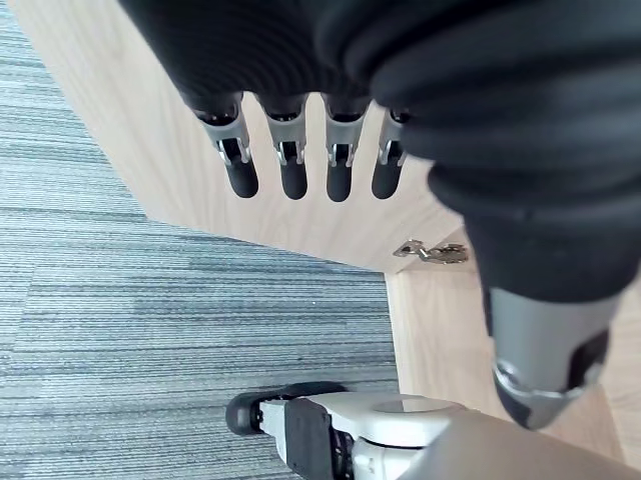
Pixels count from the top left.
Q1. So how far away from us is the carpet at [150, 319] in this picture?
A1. About 49.6 cm

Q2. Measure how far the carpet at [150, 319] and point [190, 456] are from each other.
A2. About 21.4 cm

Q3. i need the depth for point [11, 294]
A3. About 46.7 cm

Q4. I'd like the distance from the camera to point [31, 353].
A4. About 44.6 cm

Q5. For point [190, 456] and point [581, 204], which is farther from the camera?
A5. Point [190, 456]

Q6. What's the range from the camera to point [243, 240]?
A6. About 52.4 cm

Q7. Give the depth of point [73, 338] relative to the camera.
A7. About 46.4 cm

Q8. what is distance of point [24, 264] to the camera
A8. About 48.6 cm

